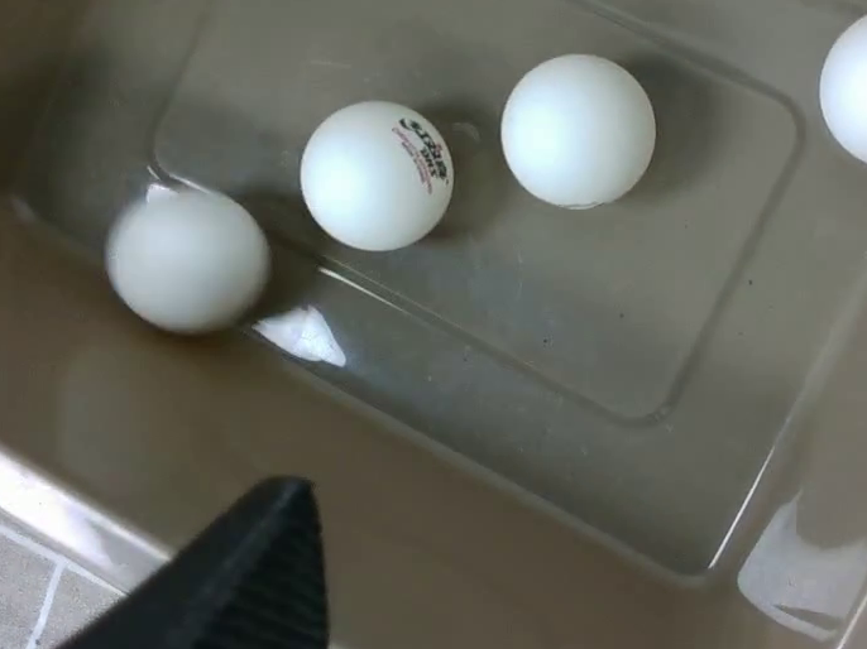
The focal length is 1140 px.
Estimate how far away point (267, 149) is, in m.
0.34
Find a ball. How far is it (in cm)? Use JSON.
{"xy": [377, 159], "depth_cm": 29.6}
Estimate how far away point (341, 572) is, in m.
0.26
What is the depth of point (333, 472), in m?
0.30
